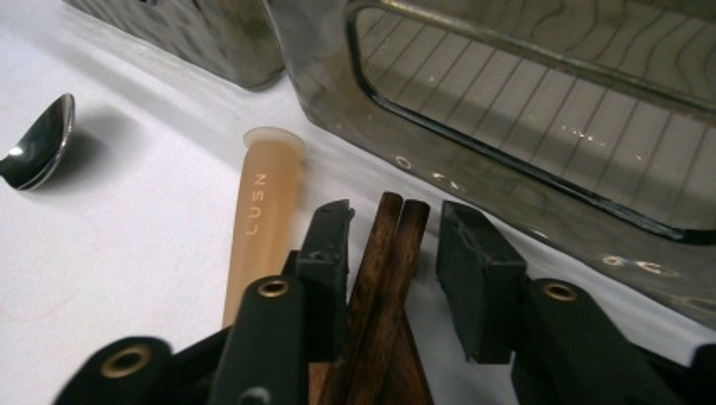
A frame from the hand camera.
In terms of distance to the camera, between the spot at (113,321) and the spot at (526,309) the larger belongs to the spot at (113,321).
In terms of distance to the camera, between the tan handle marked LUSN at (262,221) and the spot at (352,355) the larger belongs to the tan handle marked LUSN at (262,221).
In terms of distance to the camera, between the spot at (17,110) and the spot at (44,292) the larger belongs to the spot at (17,110).
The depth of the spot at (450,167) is 10.5 centimetres.
